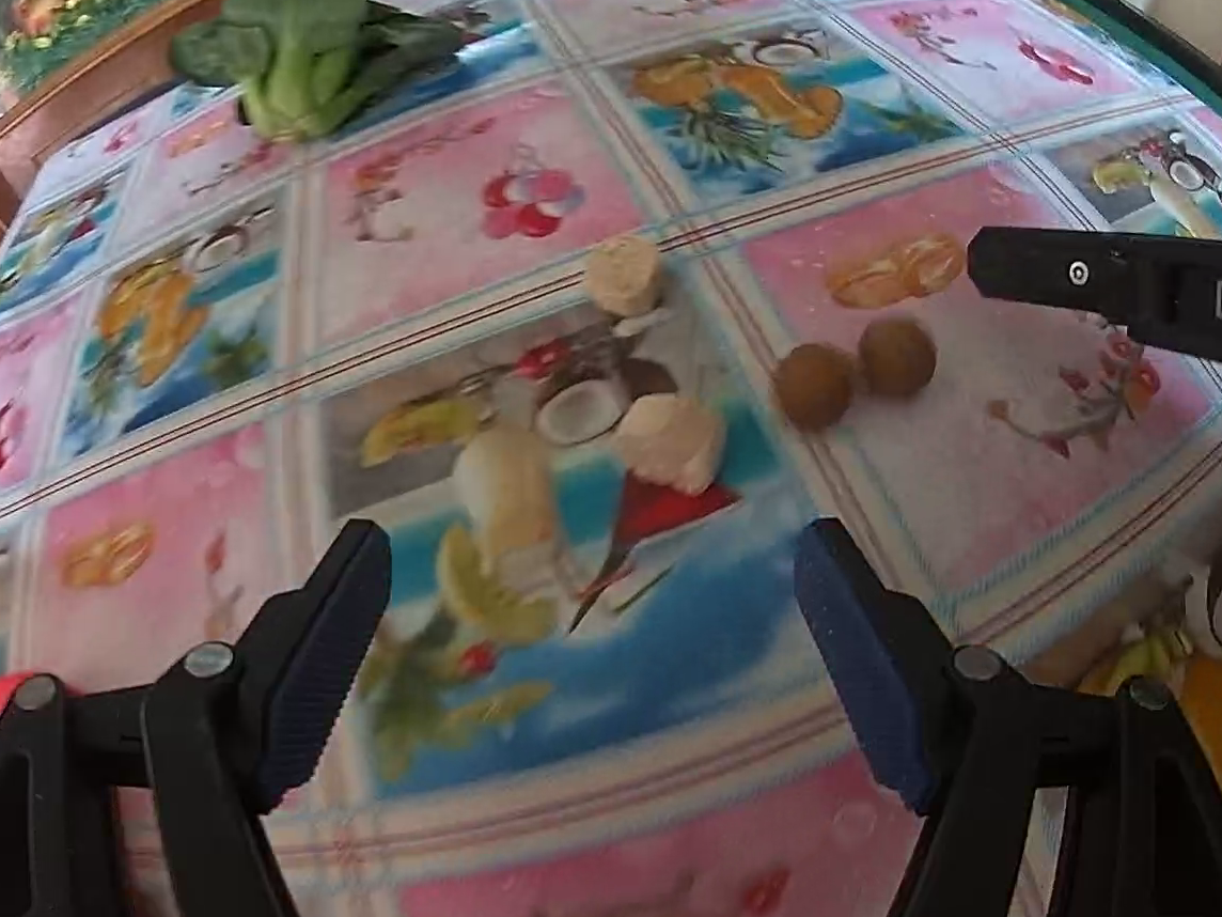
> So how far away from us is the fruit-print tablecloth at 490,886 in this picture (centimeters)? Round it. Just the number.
11
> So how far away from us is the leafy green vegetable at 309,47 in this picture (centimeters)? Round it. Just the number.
28
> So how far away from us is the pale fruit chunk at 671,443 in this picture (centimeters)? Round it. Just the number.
15
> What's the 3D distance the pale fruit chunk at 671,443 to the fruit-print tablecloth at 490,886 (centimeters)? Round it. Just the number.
11
